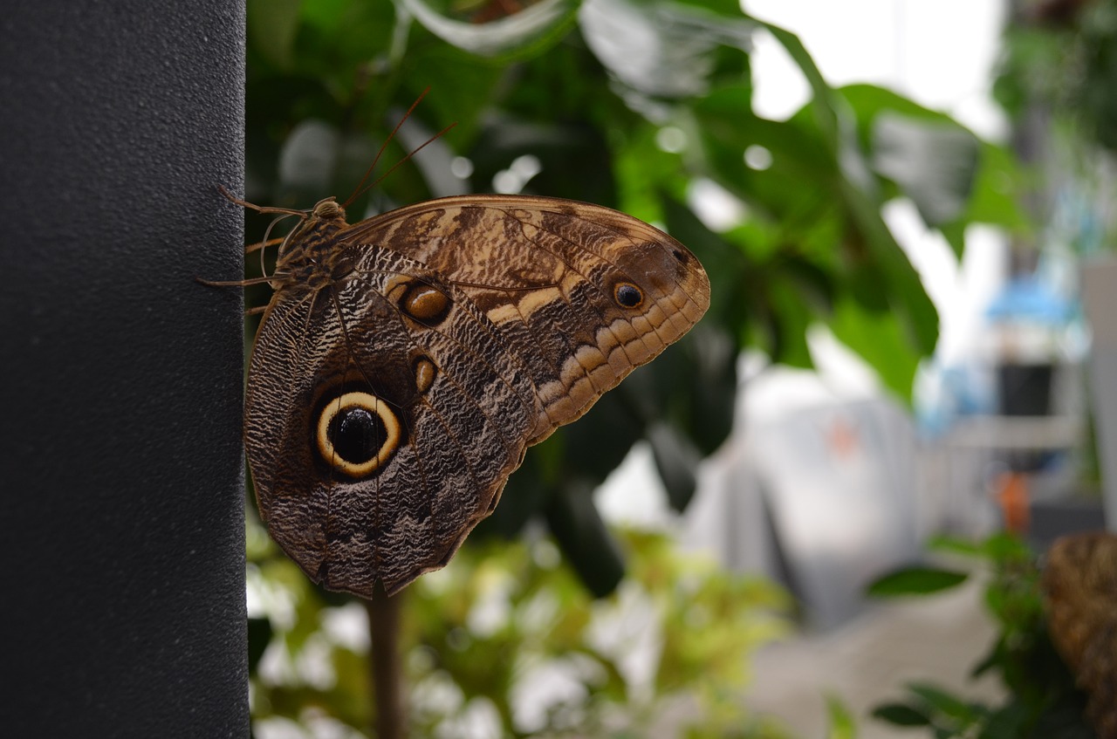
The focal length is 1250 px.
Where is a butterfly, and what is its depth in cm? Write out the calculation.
Pixel: (439, 366)
Endpoints: (258, 499), (640, 221)
Size in the image = sqrt((640 - 258)^2 + (499 - 221)^2) = 472 px
Physical size: about 7.6 cm
Depth = focal length * physical size / size in the image = 1250 * 7.6 / 472 = 20.1 cm
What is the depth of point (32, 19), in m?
0.16
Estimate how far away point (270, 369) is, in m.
0.20
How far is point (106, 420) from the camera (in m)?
0.17
